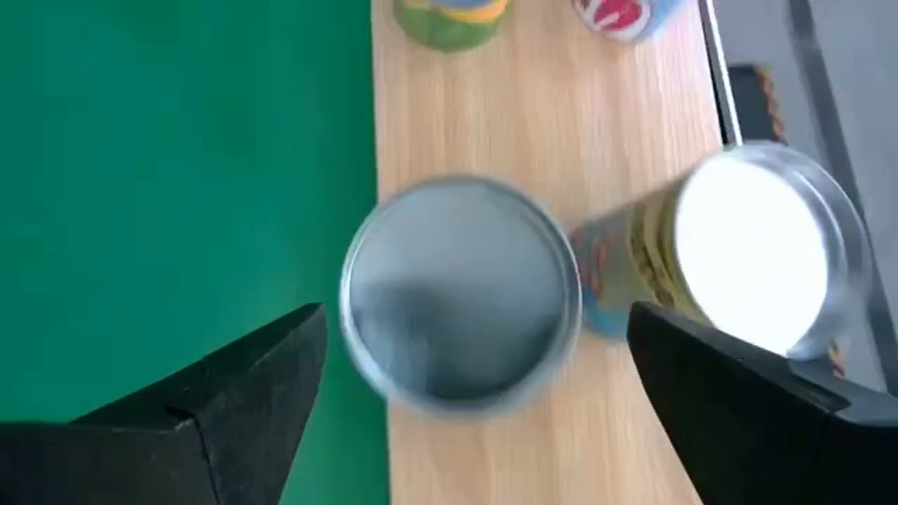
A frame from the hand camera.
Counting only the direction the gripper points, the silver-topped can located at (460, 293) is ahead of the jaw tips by 2.4 cm.
